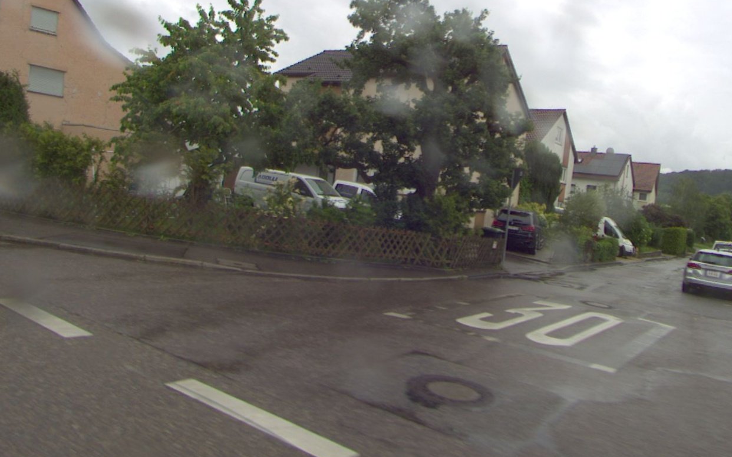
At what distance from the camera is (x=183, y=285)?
864cm

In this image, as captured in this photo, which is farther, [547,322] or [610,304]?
[610,304]

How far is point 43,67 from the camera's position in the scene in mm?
26735

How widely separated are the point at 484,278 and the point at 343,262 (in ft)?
13.1

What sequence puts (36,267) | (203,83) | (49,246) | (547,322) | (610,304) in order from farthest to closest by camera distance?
(203,83), (610,304), (49,246), (547,322), (36,267)

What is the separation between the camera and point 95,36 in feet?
91.9

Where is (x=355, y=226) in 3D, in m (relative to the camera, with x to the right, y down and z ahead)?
(-0.24, -0.05, 13.54)

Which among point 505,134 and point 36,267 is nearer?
point 36,267

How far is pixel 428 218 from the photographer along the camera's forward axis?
48.7 ft

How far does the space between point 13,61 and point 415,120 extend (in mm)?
21095

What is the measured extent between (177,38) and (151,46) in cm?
245

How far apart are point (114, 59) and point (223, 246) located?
20.4 metres

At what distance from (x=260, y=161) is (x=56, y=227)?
6.86 metres

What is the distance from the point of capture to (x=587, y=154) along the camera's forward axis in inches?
2521

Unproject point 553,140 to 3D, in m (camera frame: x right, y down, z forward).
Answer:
(14.34, -6.47, 43.70)

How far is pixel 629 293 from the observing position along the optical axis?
1629 centimetres

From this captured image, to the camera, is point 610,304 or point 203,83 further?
point 203,83

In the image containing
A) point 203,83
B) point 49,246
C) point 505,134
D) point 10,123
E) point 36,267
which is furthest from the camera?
point 203,83

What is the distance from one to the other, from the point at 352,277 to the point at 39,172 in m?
7.31

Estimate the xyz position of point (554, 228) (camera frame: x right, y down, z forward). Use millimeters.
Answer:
(9426, -33, 28727)

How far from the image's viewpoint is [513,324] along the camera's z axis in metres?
8.58

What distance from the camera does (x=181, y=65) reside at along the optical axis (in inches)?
614

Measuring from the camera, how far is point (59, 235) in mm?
11192
